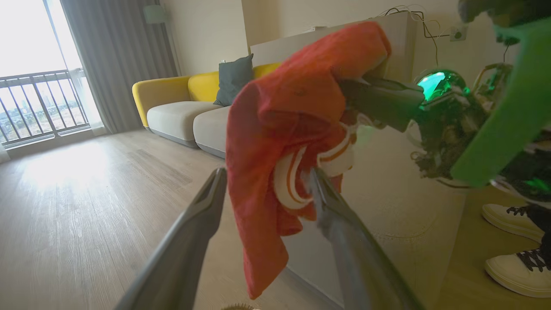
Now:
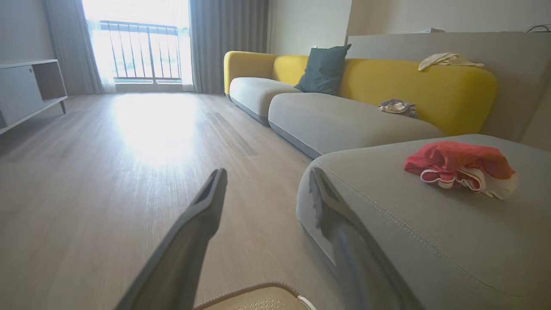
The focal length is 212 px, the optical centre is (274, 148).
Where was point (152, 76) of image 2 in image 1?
[52, 130]
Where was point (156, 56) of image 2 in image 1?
[50, 106]
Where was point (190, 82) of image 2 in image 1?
[101, 125]
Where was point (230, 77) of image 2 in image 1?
[145, 109]
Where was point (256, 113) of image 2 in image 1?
[182, 139]
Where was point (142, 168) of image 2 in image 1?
[60, 239]
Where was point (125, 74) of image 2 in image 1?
[17, 136]
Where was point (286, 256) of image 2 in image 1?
[240, 272]
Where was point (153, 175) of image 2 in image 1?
[76, 243]
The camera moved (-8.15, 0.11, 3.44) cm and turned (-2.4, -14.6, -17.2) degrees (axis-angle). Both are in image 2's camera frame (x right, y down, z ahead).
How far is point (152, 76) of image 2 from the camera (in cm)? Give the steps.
Match in image 1: (52, 130)
Lens distortion: too large to triangulate
Depth: about 287.3 cm
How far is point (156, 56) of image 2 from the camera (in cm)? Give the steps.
Match in image 1: (50, 106)
Lens distortion: too large to triangulate
Depth: about 280.2 cm
